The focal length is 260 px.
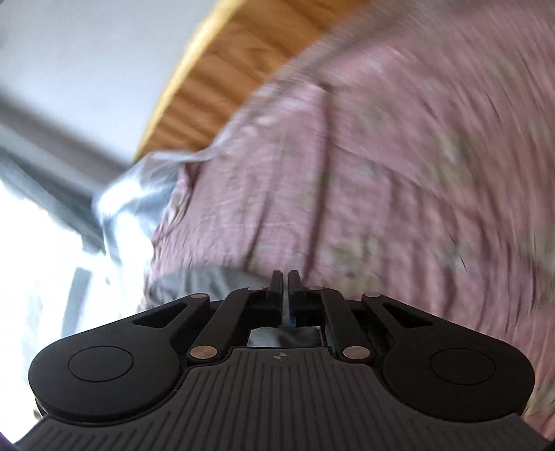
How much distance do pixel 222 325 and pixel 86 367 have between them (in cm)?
4.3

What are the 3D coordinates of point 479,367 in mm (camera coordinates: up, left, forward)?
(-35, -53, 48)

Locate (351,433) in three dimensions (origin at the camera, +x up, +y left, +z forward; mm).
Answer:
(-38, -14, 39)

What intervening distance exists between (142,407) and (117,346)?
0.91 inches

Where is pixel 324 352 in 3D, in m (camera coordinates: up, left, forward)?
(-0.029, -0.011, 0.062)

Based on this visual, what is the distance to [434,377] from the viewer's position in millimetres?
50

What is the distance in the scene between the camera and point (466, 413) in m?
0.037

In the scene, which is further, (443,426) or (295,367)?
(295,367)

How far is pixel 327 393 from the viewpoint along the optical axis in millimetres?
50

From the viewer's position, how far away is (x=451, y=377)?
0.049 metres

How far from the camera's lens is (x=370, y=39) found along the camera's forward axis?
0.284 metres

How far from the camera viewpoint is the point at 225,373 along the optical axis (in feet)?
0.182

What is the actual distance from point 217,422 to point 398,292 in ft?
0.715

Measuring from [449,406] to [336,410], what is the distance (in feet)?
0.090

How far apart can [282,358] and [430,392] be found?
39 millimetres

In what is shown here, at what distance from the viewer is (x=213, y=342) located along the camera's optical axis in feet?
0.209

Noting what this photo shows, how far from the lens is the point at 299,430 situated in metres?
0.041

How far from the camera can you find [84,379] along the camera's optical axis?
0.043 metres

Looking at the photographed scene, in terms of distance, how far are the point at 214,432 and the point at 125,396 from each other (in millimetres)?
23
